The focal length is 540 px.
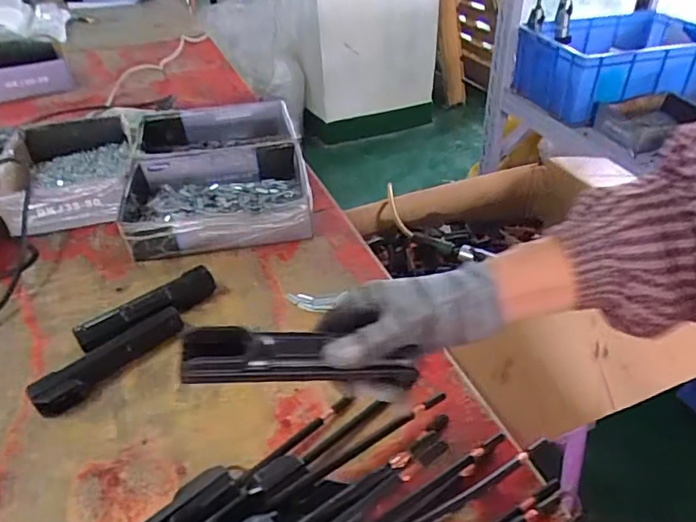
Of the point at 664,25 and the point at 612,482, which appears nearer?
the point at 612,482

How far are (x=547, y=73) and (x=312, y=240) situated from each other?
3.783 feet

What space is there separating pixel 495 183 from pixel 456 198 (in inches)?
3.61

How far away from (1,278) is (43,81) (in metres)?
0.808

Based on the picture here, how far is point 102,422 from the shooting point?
53.1 centimetres

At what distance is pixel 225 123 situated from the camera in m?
1.020

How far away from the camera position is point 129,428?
0.523 m

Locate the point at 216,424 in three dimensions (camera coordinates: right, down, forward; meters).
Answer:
(-0.126, 0.157, 0.524)

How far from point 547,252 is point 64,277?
0.625 metres

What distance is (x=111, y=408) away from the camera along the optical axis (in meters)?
0.544

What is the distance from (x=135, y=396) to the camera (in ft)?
1.811

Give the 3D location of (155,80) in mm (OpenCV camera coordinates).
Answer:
(-491, -461, 1409)

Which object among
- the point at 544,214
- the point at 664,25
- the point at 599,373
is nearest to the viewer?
the point at 599,373

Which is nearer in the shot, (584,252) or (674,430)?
(584,252)

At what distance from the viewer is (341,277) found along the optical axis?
2.269ft

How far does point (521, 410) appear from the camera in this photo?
68.7 cm

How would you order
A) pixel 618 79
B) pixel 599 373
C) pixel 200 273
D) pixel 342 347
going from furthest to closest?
pixel 618 79 → pixel 599 373 → pixel 200 273 → pixel 342 347

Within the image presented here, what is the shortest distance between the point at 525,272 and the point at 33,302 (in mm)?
604

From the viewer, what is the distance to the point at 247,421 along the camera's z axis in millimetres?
523

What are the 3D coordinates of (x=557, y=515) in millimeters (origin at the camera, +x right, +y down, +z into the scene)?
(169, 204, 424)

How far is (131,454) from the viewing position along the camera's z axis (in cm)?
50.2

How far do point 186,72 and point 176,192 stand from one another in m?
0.768

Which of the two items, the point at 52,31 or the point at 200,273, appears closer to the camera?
the point at 200,273
